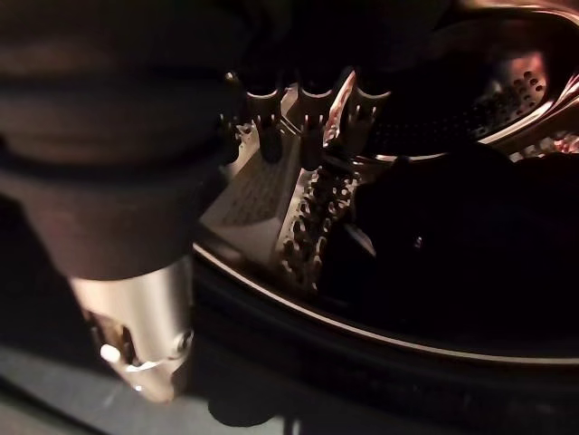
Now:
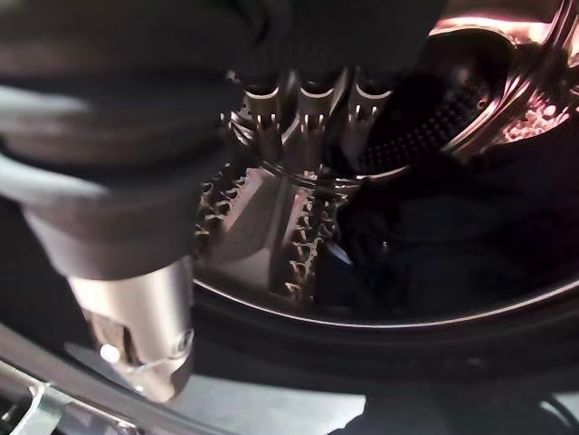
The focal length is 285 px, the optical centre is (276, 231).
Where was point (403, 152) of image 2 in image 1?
[427, 138]
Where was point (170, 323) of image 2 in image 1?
on the gripper
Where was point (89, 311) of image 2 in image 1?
on the gripper
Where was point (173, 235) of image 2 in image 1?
on the gripper
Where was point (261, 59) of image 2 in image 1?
on the gripper
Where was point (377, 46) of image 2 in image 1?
on the gripper
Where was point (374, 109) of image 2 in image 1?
on the gripper
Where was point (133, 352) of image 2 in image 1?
on the gripper
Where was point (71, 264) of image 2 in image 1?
on the gripper
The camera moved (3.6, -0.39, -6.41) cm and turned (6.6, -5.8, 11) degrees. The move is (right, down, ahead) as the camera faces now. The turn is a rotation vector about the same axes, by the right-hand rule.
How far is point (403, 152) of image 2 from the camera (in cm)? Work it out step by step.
Same point in image 1: (427, 138)
Lens distortion: small
With the camera's turn undone = (427, 138) rotated by (-6.6, 5.8, -11) degrees = (441, 139)
Parallax in x = 441 - 403 = 38 px
Pixels from centre = 441 - 276 = 165 px
Depth = (focal length * move right - pixels from centre * move ahead) / parallax = (285 * 3.6 - 165 * (-6.41)) / 38 = (1026 - (-1057.65)) / 38 = 2083.65 / 38 = 54.8 cm
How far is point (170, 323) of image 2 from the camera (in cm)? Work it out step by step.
Same point in image 1: it moves with the camera, so can't triangulate
Depth by eye ~ 7.4 cm
